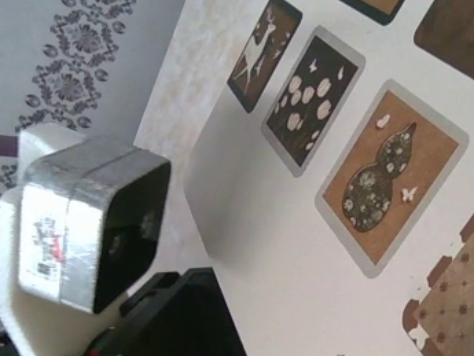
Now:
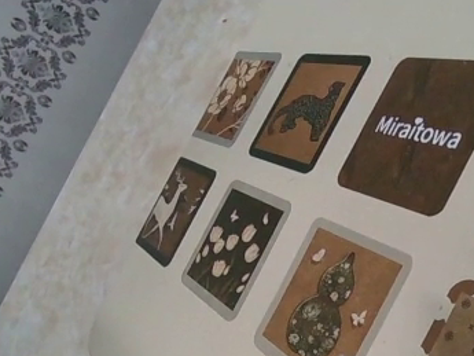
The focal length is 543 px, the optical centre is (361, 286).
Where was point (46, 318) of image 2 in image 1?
hidden
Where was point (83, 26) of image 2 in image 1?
out of view
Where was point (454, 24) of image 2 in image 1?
out of view
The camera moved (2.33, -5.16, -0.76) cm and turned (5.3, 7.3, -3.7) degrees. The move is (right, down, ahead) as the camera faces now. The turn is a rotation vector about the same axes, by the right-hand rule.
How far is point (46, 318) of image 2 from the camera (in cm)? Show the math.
Same point in image 1: hidden, so can't triangulate
Depth ≈ 48.8 cm
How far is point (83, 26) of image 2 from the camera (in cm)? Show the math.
Same point in image 1: out of view, so can't triangulate
Depth ≈ 63.6 cm
